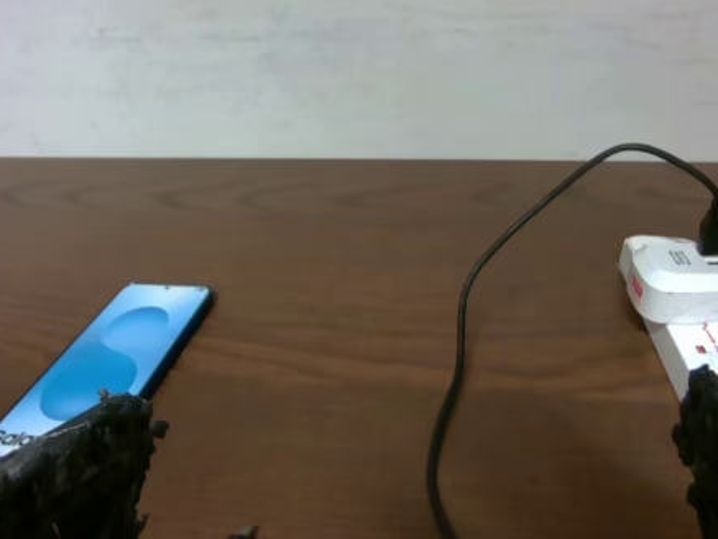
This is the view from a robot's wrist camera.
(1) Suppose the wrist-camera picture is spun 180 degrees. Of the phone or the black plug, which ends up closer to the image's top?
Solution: the phone
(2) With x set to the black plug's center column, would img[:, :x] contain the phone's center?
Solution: yes
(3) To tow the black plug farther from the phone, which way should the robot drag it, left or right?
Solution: right
